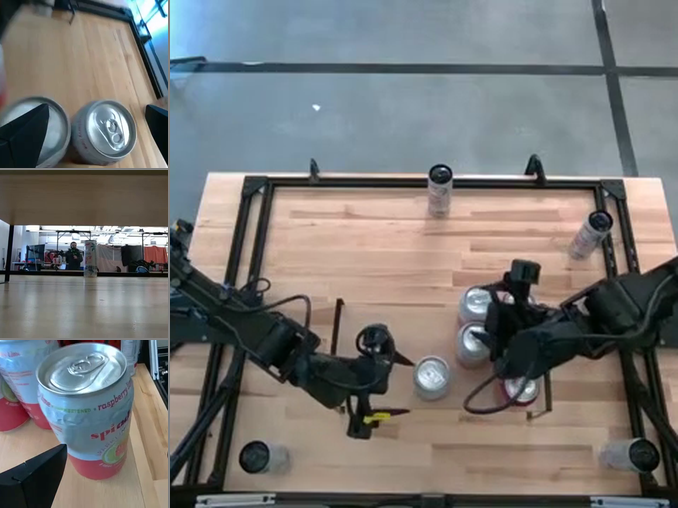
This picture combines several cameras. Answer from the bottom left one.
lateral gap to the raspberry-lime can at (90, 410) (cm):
left: 1.8
